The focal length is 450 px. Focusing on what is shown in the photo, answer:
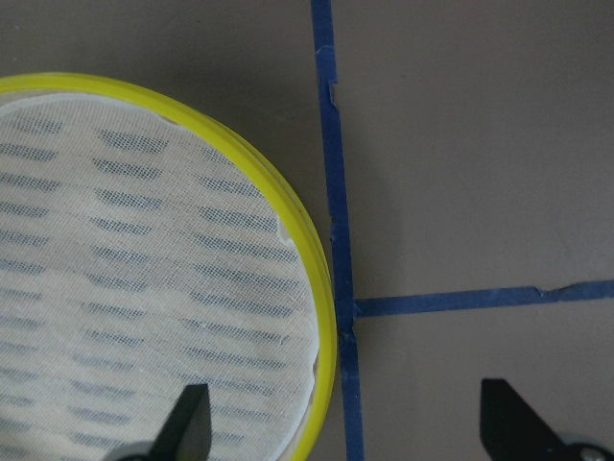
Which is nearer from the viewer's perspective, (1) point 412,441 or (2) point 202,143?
(2) point 202,143

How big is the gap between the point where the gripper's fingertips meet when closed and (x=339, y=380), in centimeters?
9.4

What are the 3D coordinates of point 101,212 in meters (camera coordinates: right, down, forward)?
(-0.099, -0.008, 0.213)

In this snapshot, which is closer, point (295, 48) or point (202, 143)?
point (202, 143)

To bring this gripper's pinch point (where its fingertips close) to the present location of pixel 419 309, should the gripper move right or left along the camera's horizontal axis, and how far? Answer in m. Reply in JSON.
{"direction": "right", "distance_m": 0.048}

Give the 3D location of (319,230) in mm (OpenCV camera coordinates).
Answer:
(6, 0, 238)

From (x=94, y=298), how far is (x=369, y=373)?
0.15m

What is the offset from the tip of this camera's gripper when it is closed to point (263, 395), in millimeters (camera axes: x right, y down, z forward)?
(-35, 24, 63)

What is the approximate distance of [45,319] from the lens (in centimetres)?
22.1

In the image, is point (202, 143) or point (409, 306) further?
point (409, 306)

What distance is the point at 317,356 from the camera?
19.3 centimetres

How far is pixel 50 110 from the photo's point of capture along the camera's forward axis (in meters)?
0.20

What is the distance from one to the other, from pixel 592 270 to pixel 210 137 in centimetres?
20.9

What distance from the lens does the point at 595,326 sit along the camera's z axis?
0.24 metres

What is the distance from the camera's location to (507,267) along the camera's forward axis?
0.783 feet

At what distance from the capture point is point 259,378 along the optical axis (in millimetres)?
222

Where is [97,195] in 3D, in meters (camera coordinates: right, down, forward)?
(-0.100, -0.017, 0.212)

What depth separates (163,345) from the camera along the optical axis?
22.1 cm

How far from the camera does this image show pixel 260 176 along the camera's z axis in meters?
0.17

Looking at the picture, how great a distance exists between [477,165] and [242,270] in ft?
0.43

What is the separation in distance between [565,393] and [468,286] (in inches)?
3.29

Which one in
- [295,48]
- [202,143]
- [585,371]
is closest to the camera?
[202,143]

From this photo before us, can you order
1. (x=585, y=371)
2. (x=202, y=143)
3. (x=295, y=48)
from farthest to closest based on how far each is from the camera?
(x=585, y=371) → (x=295, y=48) → (x=202, y=143)

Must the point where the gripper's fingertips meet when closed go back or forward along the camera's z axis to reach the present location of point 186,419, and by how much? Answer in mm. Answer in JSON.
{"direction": "back", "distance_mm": 39}

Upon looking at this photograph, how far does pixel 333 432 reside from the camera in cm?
25.5

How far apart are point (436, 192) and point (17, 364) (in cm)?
23.1

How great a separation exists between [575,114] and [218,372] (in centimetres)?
22.2
